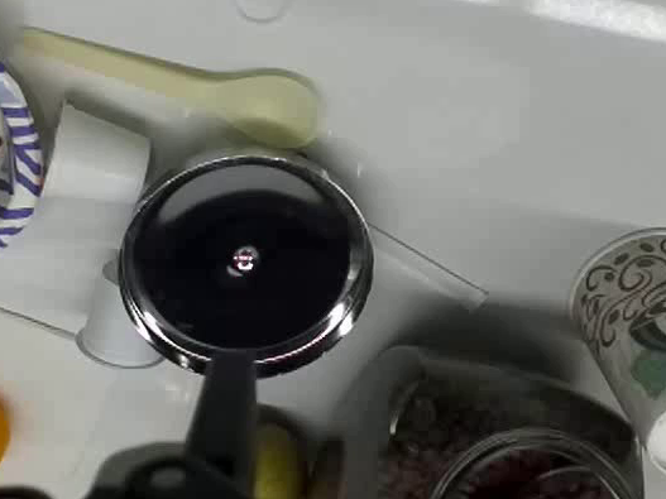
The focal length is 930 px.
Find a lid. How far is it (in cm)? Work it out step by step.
Location: (245, 258)
Edges: (121, 256), (370, 269)
Span in the image = √((370 - 121)² + (269 - 256)²) = 249 px
True span ≈ 12.7 cm
Depth = focal length × true span / span in the image = 930 × 12.7 / 249 = 47.4 cm
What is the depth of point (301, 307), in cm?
49.6
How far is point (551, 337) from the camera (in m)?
0.543
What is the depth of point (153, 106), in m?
0.457
